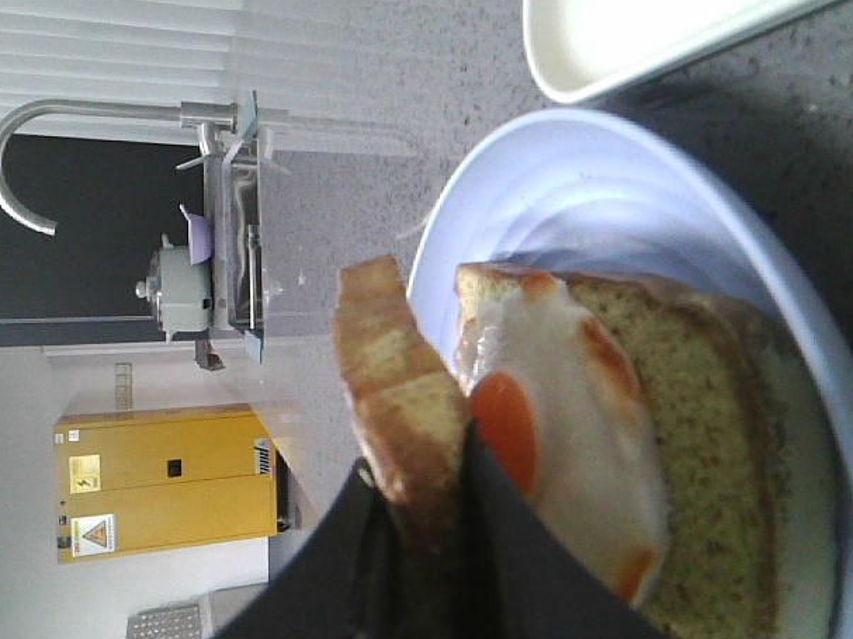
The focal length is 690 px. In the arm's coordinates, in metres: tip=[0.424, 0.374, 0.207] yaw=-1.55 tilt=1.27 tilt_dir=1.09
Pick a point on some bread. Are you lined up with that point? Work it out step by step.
Bread: pixel (744, 589)
Where the gripper would land if lowered straight down: (735, 485)
Offset right in the picture: about -0.001 m
Offset up in the picture: about -0.020 m
Picture right, in the arm's axes = (cos(yaw), sin(yaw)) = (cos(-1.55), sin(-1.55)) = (0.021, -1.000)
Picture up, in the arm's axes = (-sin(yaw), cos(yaw)) = (1.000, 0.021)
Move = offset right * picture right + offset up * picture up = -0.001 * (0.021, -1.000) + (-0.020) * (1.000, 0.021) = (-0.020, 0.001) m
Goal = tip + move = (0.424, 0.374) + (-0.020, 0.001) = (0.404, 0.375) m
Distance to move = sqrt((-0.020)^2 + 0.001^2) = 0.02002 m
Lined up (within 0.02 m)? 0.02002 >= 0.02, so no
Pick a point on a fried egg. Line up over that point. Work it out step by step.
Fried egg: pixel (550, 382)
Where the gripper would land if lowered straight down: (735, 485)
Offset right in the picture: about -0.050 m
Offset up in the picture: about 0.021 m
Picture right, in the arm's axes = (cos(yaw), sin(yaw)) = (cos(-1.55), sin(-1.55)) = (0.021, -1.000)
Picture up, in the arm's axes = (-sin(yaw), cos(yaw)) = (1.000, 0.021)
Move = offset right * picture right + offset up * picture up = -0.050 * (0.021, -1.000) + 0.021 * (1.000, 0.021) = (0.020, 0.050) m
Goal = tip + move = (0.424, 0.374) + (0.020, 0.050) = (0.444, 0.424) m
Distance to move = sqrt(0.020^2 + 0.050^2) = 0.054 m
Already lined up (within 0.02 m)? 0.054 >= 0.02, so no
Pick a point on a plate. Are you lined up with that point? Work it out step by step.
Plate: pixel (568, 188)
Where the gripper would land if lowered straight down: (735, 485)
Offset right in the picture: about -0.071 m
Offset up in the picture: about 0.083 m
Picture right, in the arm's axes = (cos(yaw), sin(yaw)) = (cos(-1.55), sin(-1.55)) = (0.021, -1.000)
Picture up, in the arm's axes = (-sin(yaw), cos(yaw)) = (1.000, 0.021)
Move = offset right * picture right + offset up * picture up = -0.071 * (0.021, -1.000) + 0.083 * (1.000, 0.021) = (0.082, 0.073) m
Goal = tip + move = (0.424, 0.374) + (0.082, 0.073) = (0.506, 0.447) m
Distance to move = sqrt(0.082^2 + 0.073^2) = 0.110 m
Lined up (within 0.02 m)? 0.110 >= 0.02, so no
